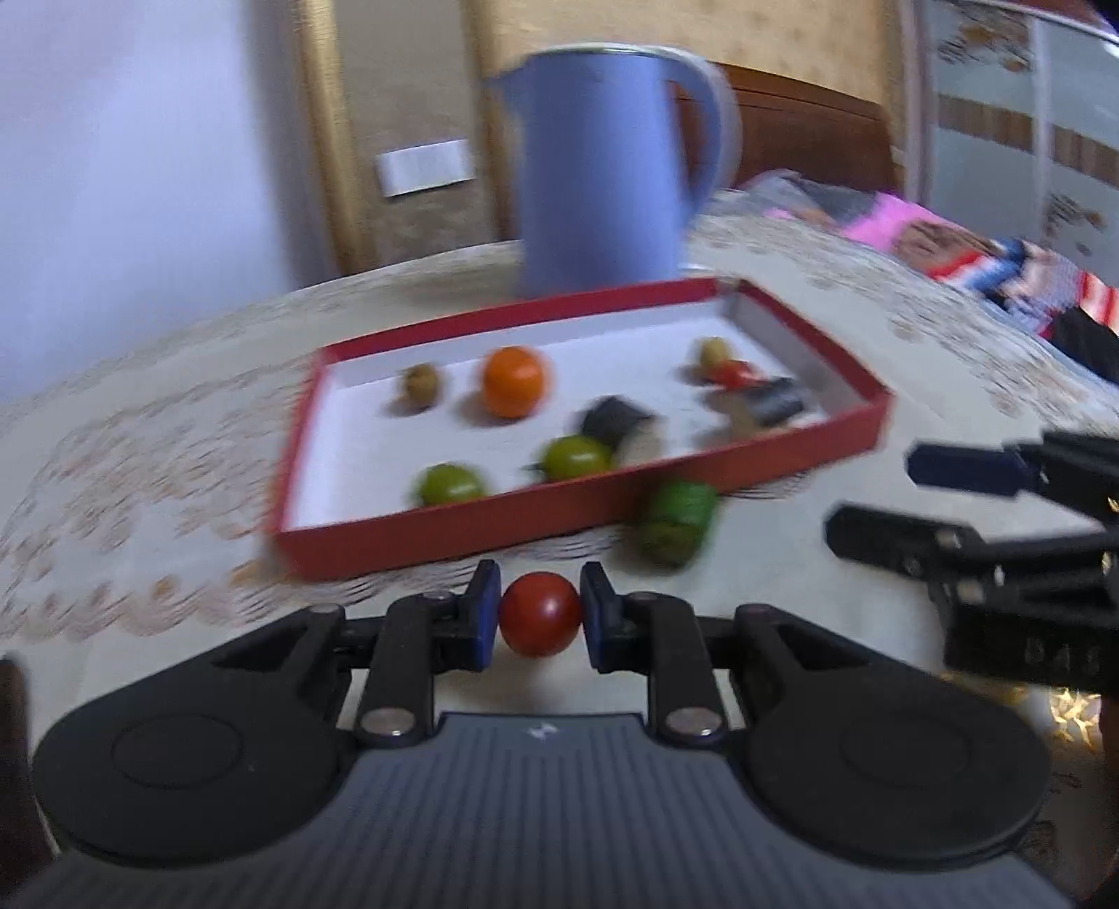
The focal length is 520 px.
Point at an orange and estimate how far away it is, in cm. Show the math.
Position in the image: (512, 382)
Endpoints: (516, 346), (516, 419)
Apparent span = 419 - 346 = 73 px
True span ≈ 4.2 cm
Depth = focal length × true span / apparent span = 520 × 4.2 / 73 = 29.9 cm
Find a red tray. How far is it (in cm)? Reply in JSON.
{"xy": [490, 521], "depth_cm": 20.9}
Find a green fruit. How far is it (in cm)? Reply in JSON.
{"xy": [675, 523], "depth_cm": 19.4}
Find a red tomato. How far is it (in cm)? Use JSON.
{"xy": [539, 624], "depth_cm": 12.1}
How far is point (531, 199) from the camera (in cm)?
40.0
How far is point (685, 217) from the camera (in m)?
0.436
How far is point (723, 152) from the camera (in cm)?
39.6
